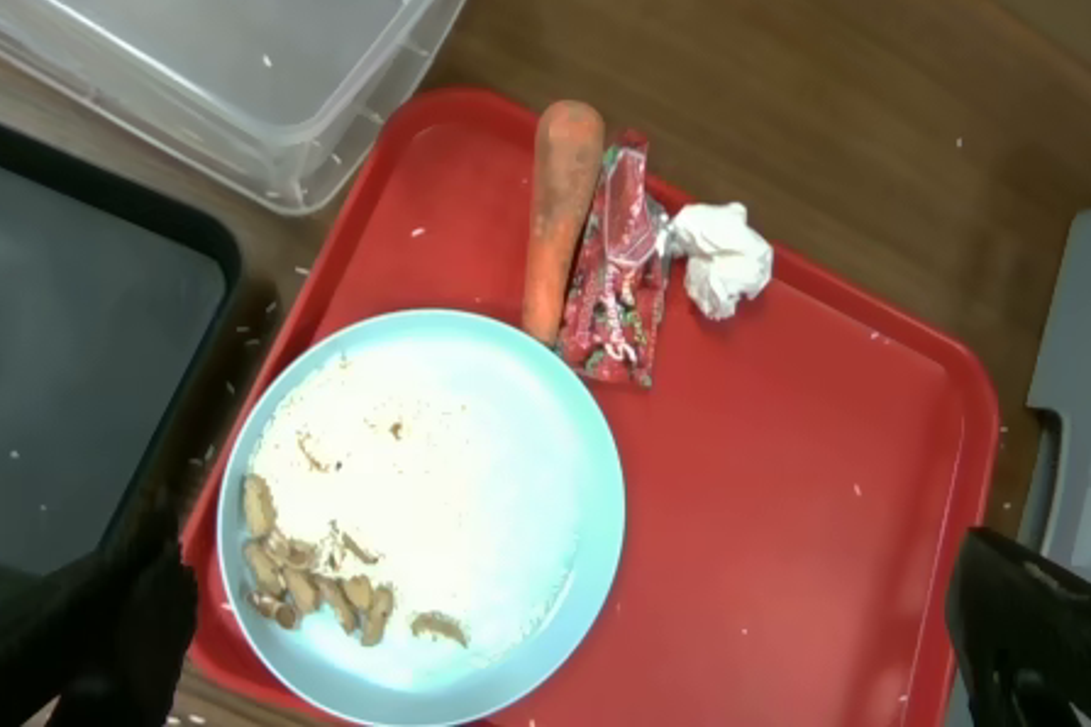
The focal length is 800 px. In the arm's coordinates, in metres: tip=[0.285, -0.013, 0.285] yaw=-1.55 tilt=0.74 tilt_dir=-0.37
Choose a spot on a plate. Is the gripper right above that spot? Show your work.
Plate: at (428, 457)
Going straight down, the gripper lands at: (359, 492)
Offset right in the picture ≈ 0.030 m
Offset up in the picture ≈ 0.016 m
Picture right, in the arm's axes = (cos(yaw), sin(yaw)) = (cos(-1.55), sin(-1.55)) = (0.021, -1.000)
Picture up, in the arm's axes = (-sin(yaw), cos(yaw)) = (1.000, 0.021)
Move = offset right × picture right + offset up × picture up = 0.030 × (0.021, -1.000) + 0.016 × (1.000, 0.021) = (0.017, -0.030) m
New position = tip + move = (0.285, -0.013) + (0.017, -0.030) = (0.302, -0.043) m
Length of the move = √(0.017² + (-0.030)²) = 0.034 m
Lined up (within 0.02 m)? 0.034 ≥ 0.02, so no
